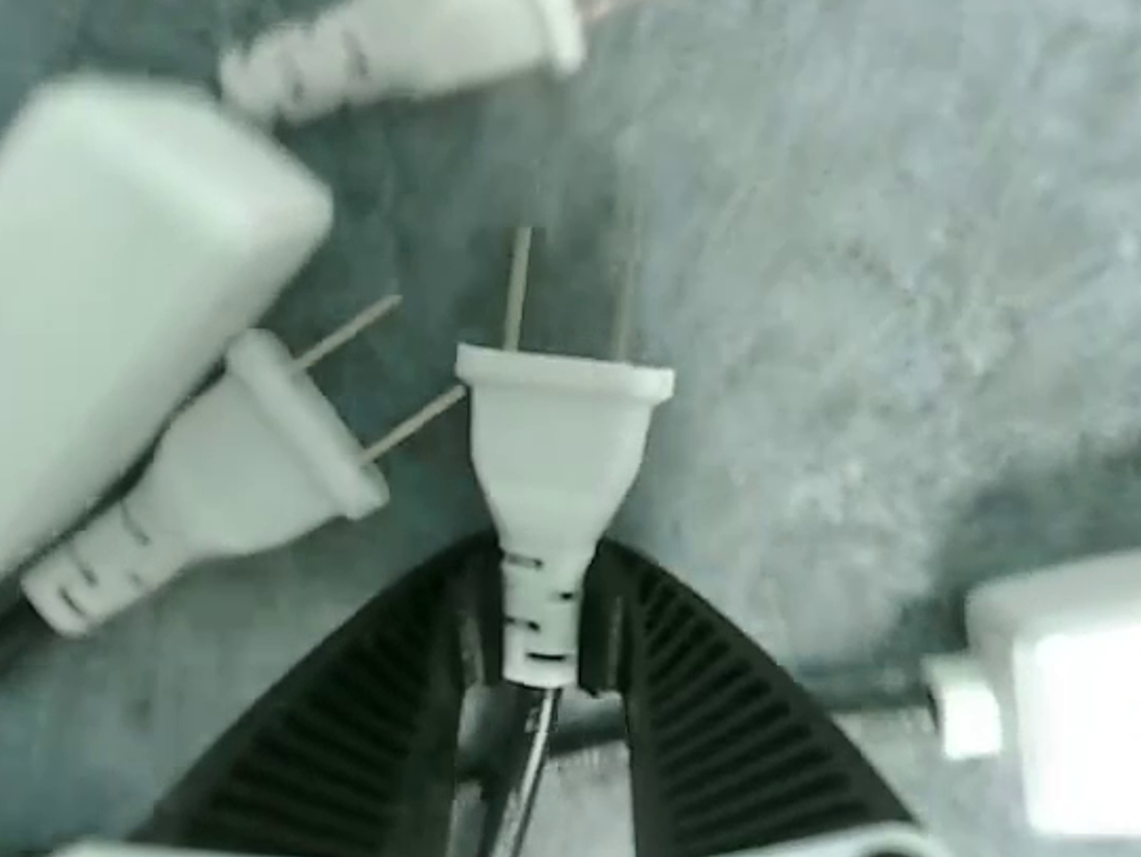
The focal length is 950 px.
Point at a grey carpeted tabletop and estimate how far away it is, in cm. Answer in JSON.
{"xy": [927, 270], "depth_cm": 11.8}
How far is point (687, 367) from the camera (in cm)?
11.7
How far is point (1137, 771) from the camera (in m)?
0.114
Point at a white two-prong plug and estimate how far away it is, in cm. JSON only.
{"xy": [556, 445], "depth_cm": 11.1}
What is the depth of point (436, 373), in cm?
11.5
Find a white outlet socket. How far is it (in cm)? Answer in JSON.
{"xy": [1131, 683], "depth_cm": 11.3}
